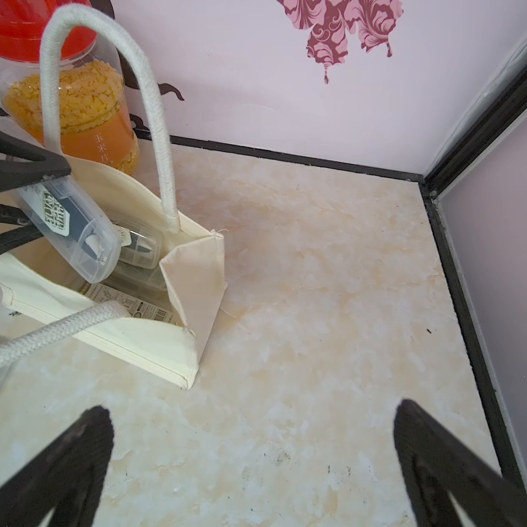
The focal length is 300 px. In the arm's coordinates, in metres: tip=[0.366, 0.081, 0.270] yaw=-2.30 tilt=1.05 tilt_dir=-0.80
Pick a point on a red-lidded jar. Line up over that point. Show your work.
Red-lidded jar: at (70, 104)
Where the gripper would land: (221, 449)
Error right in the picture ≈ -0.190 m
Error up in the picture ≈ 0.291 m
Picture right, in the arm's axes = (cos(yaw), sin(yaw)) = (cos(-2.30), sin(-2.30)) = (-0.666, -0.746)
Picture up, in the arm's axes = (-sin(yaw), cos(yaw)) = (0.746, -0.666)
Move = error right × picture right + error up × picture up = -0.190 × (-0.666, -0.746) + 0.291 × (0.746, -0.666) = (0.344, -0.052) m
Target = tip + move = (0.366, 0.081) + (0.344, -0.052) = (0.710, 0.029) m
Length of the move = √(0.344² + (-0.052)²) = 0.348 m
Already lined up (within 0.02 m)? 0.348 ≥ 0.02, so no
